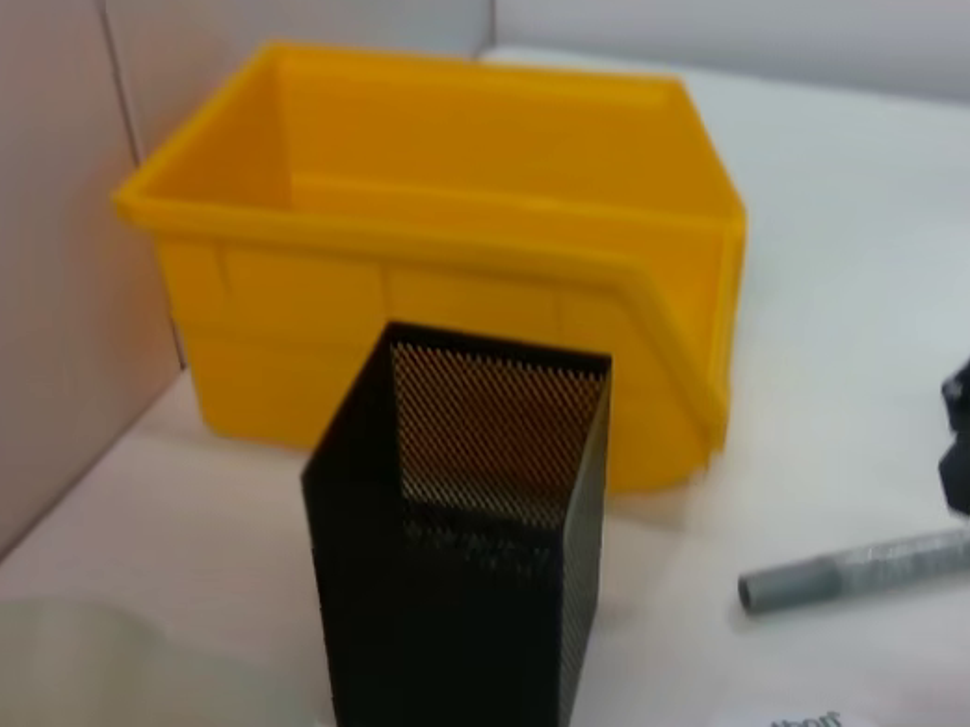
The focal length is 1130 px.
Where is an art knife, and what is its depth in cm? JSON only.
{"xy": [885, 564], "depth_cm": 40.6}
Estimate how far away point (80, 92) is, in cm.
41.3
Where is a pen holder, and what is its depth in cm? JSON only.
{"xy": [463, 532], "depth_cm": 29.5}
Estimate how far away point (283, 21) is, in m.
0.54
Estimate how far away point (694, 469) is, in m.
0.42
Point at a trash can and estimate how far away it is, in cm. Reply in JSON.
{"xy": [467, 216], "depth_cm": 52.2}
